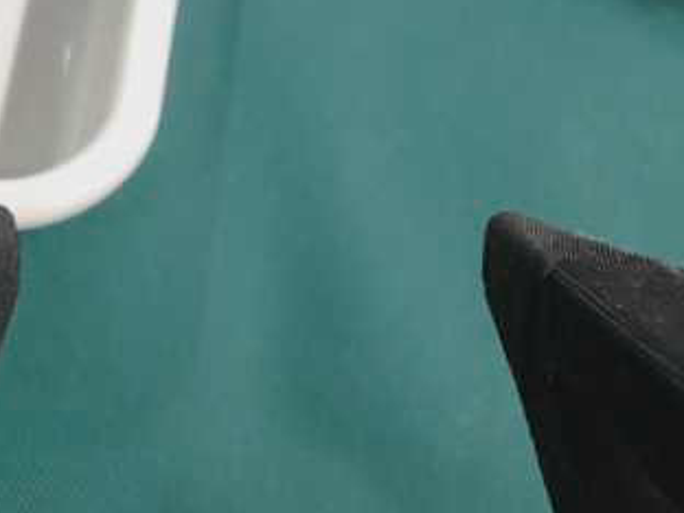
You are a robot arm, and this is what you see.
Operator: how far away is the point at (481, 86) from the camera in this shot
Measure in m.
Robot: 0.350m
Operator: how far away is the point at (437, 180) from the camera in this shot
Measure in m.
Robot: 0.336m
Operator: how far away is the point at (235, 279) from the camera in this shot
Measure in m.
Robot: 0.317m
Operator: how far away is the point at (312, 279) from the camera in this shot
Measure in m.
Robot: 0.320m
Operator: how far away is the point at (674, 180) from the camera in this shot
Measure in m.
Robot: 0.344m
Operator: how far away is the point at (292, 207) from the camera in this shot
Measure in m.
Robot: 0.327m
